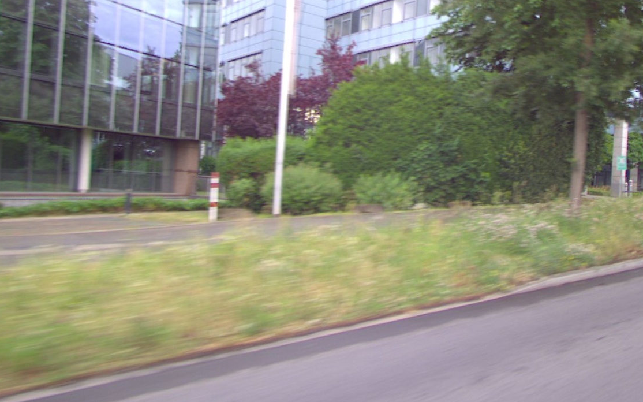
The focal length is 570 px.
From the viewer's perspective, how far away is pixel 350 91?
1862cm

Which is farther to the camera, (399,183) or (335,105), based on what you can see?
(335,105)

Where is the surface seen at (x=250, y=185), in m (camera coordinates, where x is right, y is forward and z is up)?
(-2.18, 18.00, 0.49)

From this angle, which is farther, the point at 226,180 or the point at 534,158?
the point at 226,180

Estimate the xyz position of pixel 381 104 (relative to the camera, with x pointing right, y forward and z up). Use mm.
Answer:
(1910, 17779, 2909)

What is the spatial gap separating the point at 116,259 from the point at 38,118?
18830 mm

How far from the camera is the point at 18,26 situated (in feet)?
79.0

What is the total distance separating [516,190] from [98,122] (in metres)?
17.6

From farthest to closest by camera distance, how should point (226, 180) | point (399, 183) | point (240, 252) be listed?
point (226, 180) → point (399, 183) → point (240, 252)

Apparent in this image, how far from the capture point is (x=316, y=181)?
14.9 metres

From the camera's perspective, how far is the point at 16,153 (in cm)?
2913

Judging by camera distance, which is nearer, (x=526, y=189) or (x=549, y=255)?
(x=549, y=255)

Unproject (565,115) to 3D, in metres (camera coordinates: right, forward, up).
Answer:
(4.79, 10.84, 1.62)

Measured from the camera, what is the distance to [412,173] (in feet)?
57.0

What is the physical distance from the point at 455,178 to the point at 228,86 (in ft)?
54.5

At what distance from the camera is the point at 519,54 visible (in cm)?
1221

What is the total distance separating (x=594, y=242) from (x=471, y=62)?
568 inches

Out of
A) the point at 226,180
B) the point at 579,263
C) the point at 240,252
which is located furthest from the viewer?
the point at 226,180

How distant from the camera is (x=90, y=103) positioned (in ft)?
81.9

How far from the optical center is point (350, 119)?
1824 centimetres

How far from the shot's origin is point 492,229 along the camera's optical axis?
8.70 m

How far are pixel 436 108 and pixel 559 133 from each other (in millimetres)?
5444

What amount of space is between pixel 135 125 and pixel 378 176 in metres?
14.0
